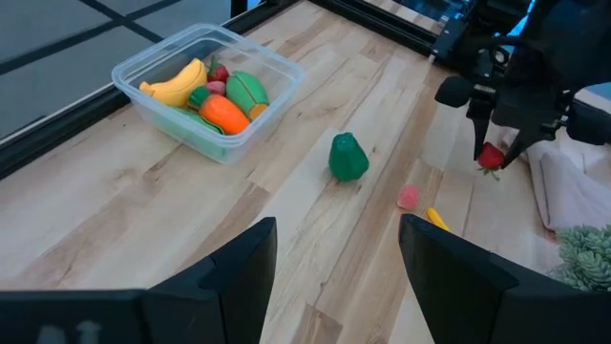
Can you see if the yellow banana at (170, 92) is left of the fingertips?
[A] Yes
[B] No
[A]
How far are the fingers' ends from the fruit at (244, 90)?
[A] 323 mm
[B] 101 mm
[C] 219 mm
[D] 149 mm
[A]
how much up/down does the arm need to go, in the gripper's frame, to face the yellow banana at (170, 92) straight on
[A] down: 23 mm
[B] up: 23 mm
[B]
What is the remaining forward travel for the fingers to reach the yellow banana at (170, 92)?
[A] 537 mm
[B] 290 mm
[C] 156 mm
[B]
